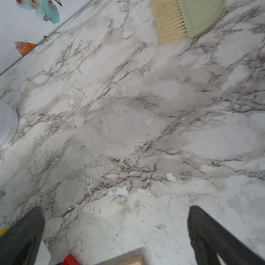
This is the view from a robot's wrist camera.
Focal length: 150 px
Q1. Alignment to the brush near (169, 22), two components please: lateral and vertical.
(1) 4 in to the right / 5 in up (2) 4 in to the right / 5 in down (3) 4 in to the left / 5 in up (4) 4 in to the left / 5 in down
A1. (1)

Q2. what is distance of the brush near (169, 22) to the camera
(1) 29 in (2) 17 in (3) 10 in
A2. (3)

